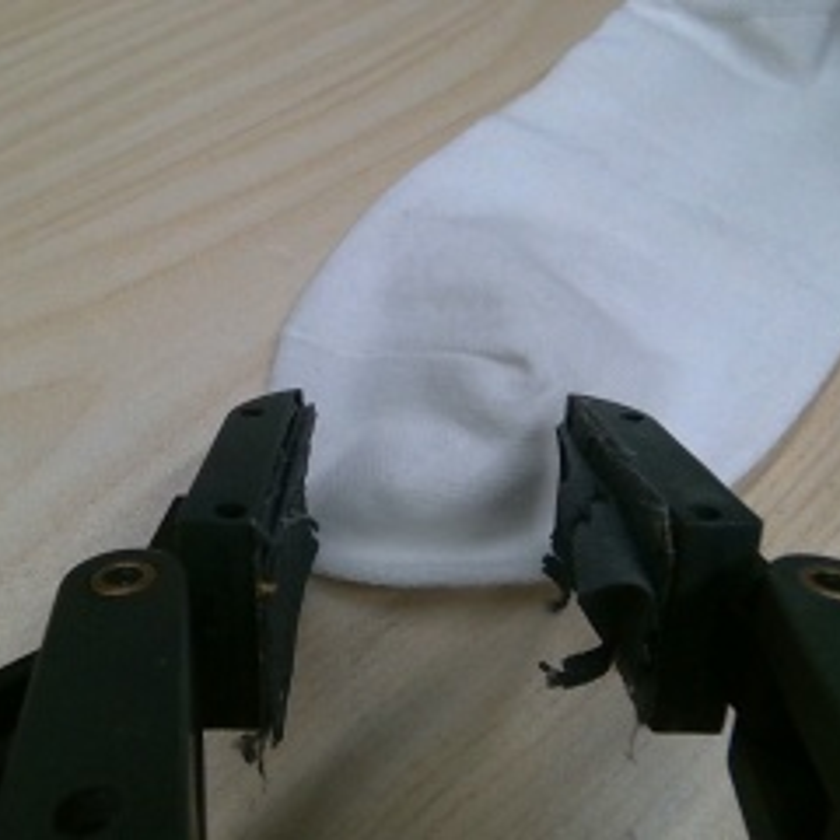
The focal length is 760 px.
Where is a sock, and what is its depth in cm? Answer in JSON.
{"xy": [642, 253], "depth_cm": 14.2}
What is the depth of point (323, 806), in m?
0.096
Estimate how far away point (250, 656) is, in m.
0.068
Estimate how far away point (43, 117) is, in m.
0.150
